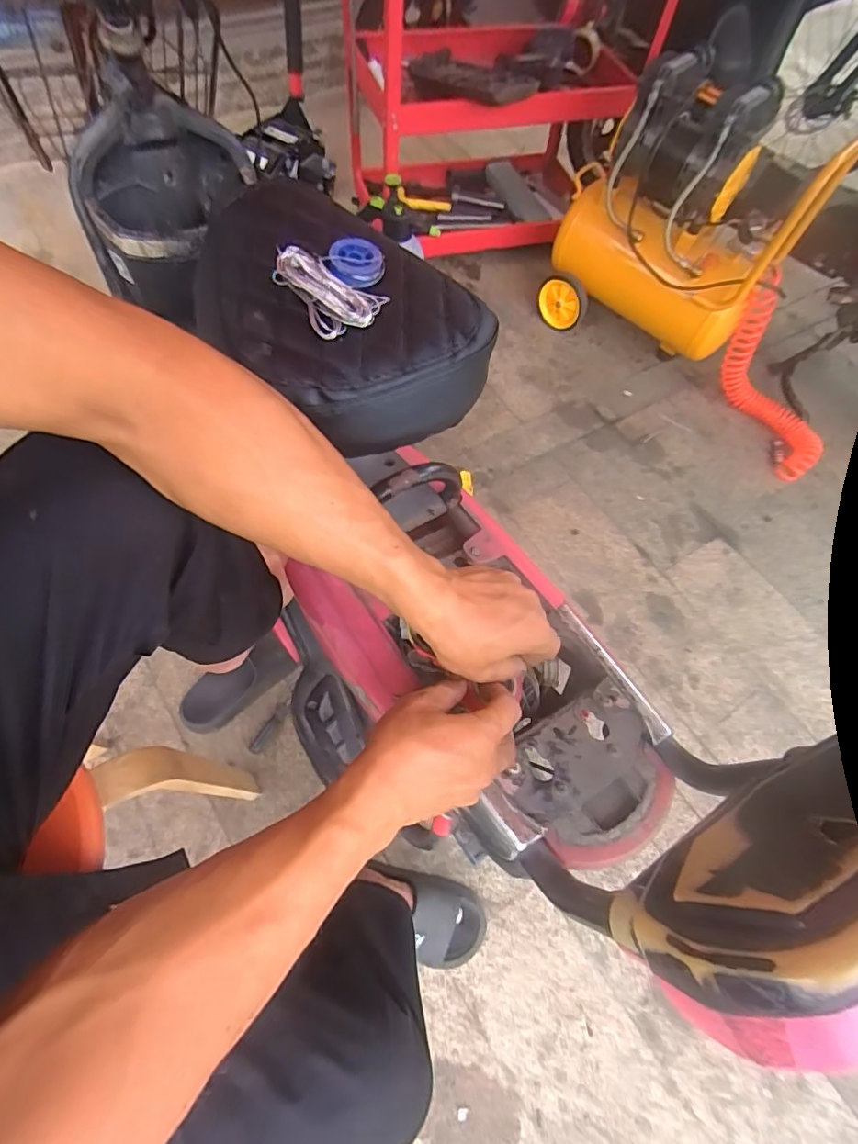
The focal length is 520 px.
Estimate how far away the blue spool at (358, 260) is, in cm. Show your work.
Endpoints: (324, 261), (384, 261)
True size ≈ 4.4 cm
Apparent size = 384 - 324 = 60 px
Distance from the camera = focal length * true size / apparent size = 520 * 4.4 / 60 = 38.1 cm
